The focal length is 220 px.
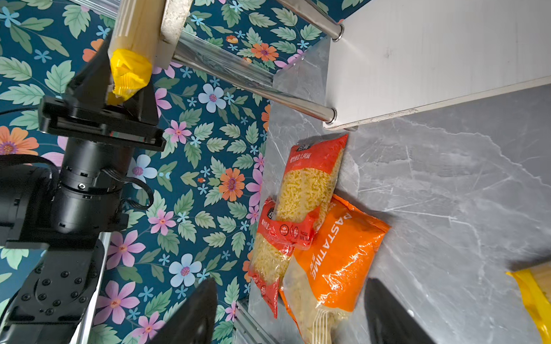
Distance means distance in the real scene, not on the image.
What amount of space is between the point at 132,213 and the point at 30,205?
1.389 feet

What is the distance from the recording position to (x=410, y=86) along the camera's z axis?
284mm

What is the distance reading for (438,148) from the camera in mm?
305

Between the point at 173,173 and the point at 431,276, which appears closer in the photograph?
the point at 431,276

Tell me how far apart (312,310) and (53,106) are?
1.370ft

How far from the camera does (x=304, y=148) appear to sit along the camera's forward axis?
49.6cm

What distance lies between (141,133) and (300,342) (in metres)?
0.490

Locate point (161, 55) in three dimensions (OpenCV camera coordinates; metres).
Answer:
(-0.112, -0.109, 0.224)

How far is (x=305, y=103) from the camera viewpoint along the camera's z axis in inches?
14.24

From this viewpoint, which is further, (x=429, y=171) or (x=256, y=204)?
(x=256, y=204)

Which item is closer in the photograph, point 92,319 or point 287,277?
point 287,277

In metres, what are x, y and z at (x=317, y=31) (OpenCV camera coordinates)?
(0.113, -0.353, 0.576)

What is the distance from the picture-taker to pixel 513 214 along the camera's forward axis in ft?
0.763

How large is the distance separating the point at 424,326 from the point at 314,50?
59.6 cm

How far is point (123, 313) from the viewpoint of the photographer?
0.614 meters

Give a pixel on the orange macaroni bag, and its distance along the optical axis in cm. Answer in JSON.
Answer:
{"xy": [331, 256], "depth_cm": 37.6}

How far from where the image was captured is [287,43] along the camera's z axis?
0.641 metres

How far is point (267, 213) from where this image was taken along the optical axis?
0.594m
